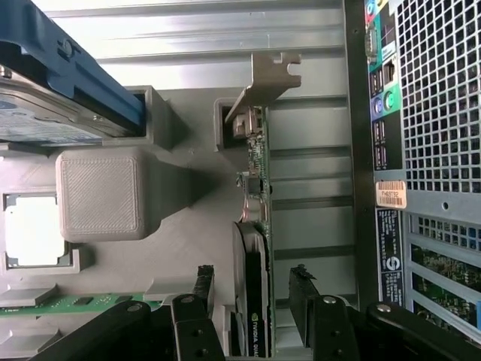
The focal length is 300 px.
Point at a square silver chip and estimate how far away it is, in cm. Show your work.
Position in the image: (30, 229)
Edge pixels: (33, 197), (36, 265)
Span in the image = sqrt((36 - 33)^2 + (265 - 197)^2) = 68 px
Actual span ≈ 5.0 cm
Depth = focal length * actual span / span in the image = 300 * 5.0 / 68 = 22.1 cm
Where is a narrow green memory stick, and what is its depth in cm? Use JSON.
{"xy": [68, 304], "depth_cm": 20.9}
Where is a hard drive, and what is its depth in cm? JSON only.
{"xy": [38, 112], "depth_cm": 12.5}
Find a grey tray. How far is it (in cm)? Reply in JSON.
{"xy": [180, 226], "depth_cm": 23.0}
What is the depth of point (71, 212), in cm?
8.9
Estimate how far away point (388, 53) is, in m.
0.188
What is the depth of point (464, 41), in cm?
13.0
